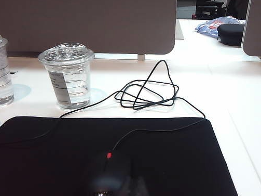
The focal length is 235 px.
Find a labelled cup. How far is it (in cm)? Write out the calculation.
Location: (68, 75)
Endpoints: (60, 44), (87, 104)
Apparent size = √((87 - 60)² + (104 - 44)²) = 66 px
True size ≈ 12.6 cm
Distance from the camera = focal length · true size / apparent size = 235 · 12.6 / 66 = 44.9 cm
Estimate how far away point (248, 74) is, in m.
0.65
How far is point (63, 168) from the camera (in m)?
0.32
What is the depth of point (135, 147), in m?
0.36
